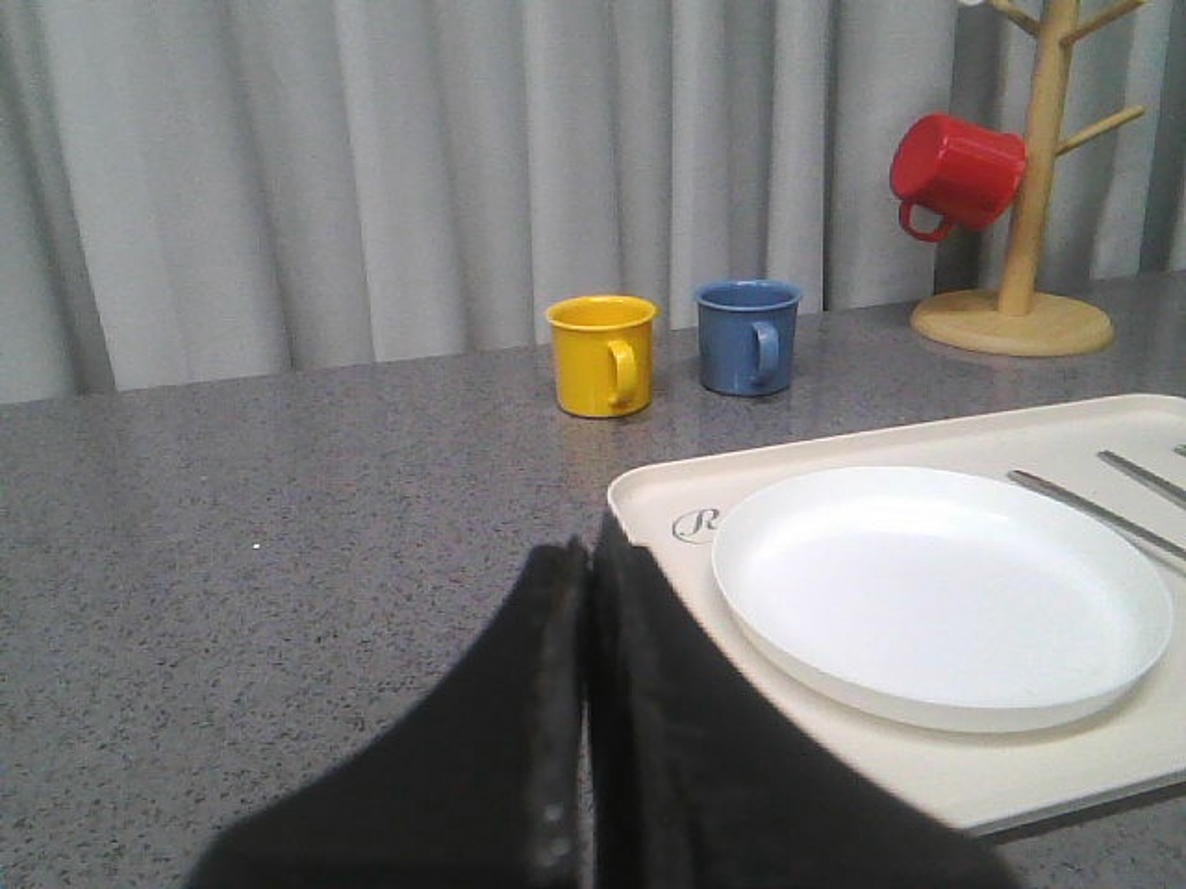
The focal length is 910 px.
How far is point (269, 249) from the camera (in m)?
0.731
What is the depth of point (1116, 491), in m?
0.501
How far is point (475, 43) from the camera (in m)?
0.718
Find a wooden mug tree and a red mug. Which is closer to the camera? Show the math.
Wooden mug tree: at (1014, 319), depth ≈ 76.0 cm
Red mug: at (957, 167), depth ≈ 68.1 cm
Depths: 68.1 < 76.0
Closer: red mug
